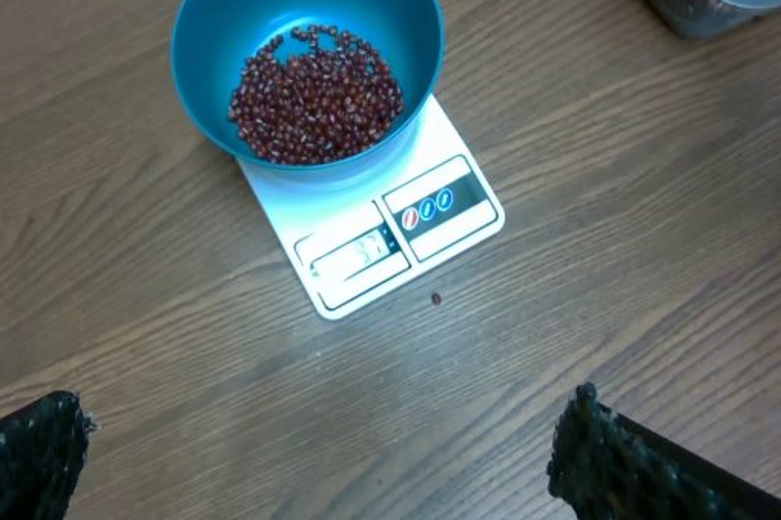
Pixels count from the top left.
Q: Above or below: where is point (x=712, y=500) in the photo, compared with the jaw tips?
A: below
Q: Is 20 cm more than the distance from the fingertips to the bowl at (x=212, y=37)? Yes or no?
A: no
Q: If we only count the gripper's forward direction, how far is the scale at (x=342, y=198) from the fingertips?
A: 27.0 cm
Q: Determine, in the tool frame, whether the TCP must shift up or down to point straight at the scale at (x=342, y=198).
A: down
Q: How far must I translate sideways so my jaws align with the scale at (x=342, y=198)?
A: right by 1.0 cm
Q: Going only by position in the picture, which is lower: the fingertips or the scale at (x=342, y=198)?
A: the fingertips
